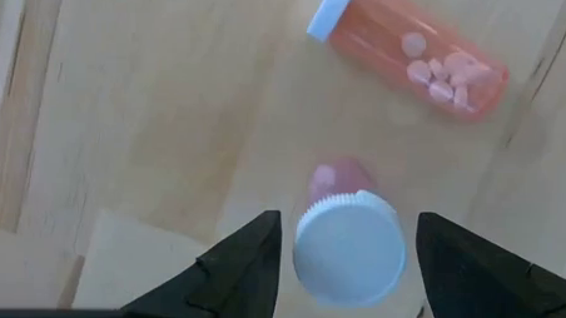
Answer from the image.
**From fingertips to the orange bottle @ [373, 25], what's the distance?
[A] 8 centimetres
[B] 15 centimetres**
A

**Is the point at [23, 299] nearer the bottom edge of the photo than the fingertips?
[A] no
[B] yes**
B

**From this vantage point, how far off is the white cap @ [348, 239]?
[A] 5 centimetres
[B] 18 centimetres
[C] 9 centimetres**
C

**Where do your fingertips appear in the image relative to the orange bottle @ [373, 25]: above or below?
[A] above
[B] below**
B

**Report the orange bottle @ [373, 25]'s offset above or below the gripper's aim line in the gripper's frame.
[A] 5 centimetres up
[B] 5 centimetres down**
A

